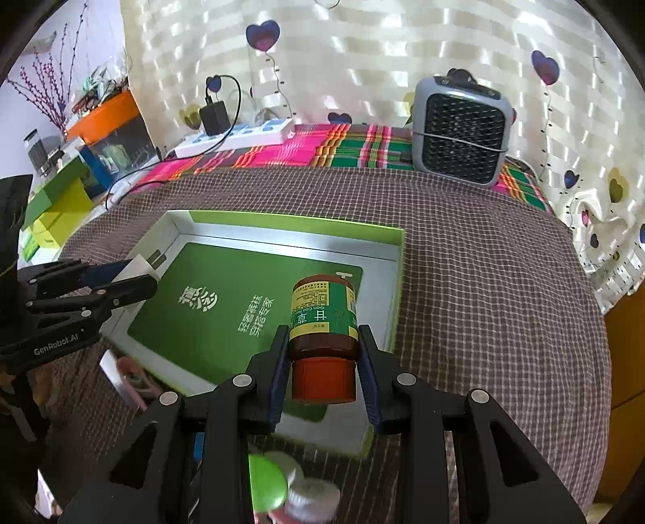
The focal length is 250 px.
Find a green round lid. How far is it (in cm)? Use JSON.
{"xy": [263, 475], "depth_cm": 8.7}
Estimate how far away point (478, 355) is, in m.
0.14
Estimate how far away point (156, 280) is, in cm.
16.0
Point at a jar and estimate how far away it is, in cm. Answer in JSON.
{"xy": [323, 335], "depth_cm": 9.9}
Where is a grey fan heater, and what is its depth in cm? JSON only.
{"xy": [462, 121], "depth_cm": 19.6}
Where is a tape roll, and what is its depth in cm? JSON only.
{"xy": [287, 464], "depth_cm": 10.9}
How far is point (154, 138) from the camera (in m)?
0.42
